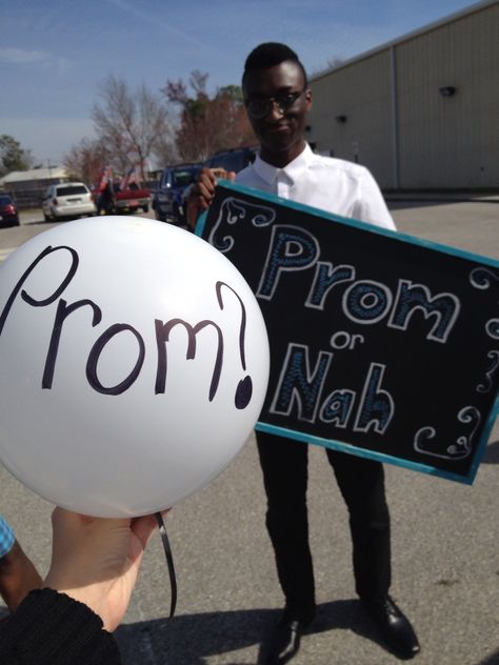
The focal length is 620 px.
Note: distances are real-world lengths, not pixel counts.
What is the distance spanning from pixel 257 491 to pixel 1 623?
2.45 meters

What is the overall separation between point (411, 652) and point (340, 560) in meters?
0.56

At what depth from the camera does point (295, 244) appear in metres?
2.21

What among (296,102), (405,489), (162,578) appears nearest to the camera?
(296,102)

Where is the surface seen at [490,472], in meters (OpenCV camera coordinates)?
(1.33, 0.77, 3.39)

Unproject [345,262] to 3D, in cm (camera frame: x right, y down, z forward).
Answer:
(35, -25, 221)

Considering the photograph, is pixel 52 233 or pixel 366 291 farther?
pixel 366 291

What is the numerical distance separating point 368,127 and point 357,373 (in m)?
27.5

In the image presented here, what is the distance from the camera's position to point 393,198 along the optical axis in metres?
22.5

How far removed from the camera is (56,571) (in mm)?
1161

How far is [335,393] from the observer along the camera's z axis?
2.30m

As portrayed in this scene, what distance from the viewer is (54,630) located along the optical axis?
3.32 feet

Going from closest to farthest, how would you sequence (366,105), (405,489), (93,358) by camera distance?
1. (93,358)
2. (405,489)
3. (366,105)

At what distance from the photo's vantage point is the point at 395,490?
329 centimetres

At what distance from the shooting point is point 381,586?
2.33 meters

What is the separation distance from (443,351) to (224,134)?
4594cm

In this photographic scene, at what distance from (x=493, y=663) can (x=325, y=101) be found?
3204 cm

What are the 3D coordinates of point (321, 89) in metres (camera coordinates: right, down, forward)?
(3.70, -12.45, 31.58)

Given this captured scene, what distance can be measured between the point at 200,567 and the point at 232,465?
1095 millimetres

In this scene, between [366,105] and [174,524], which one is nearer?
[174,524]

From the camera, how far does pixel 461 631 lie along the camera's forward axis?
228 cm

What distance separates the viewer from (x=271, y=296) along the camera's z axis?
224 cm

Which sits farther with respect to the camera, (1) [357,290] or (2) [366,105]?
(2) [366,105]
